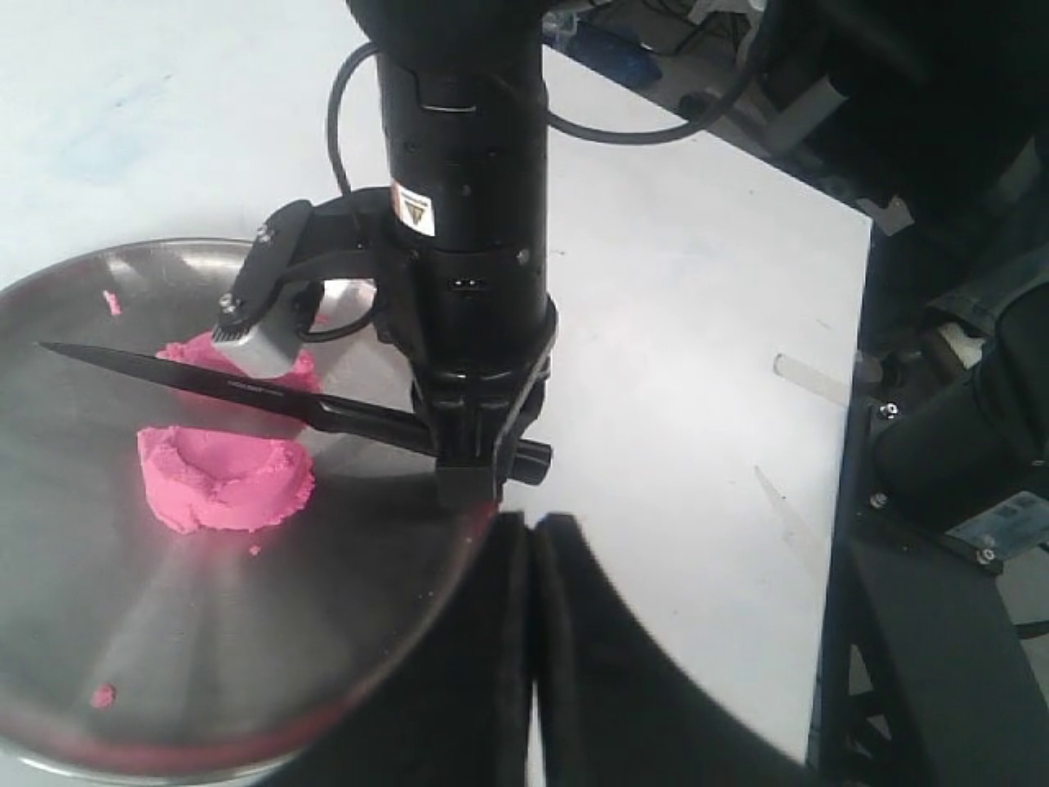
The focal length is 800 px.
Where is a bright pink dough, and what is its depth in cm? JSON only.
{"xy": [208, 479], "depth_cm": 33.9}
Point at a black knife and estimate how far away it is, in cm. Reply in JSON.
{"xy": [330, 413], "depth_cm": 35.3}
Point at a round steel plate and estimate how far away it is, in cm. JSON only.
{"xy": [235, 655], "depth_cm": 32.9}
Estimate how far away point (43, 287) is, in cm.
39.2
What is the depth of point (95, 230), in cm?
43.4
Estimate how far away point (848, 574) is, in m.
0.454
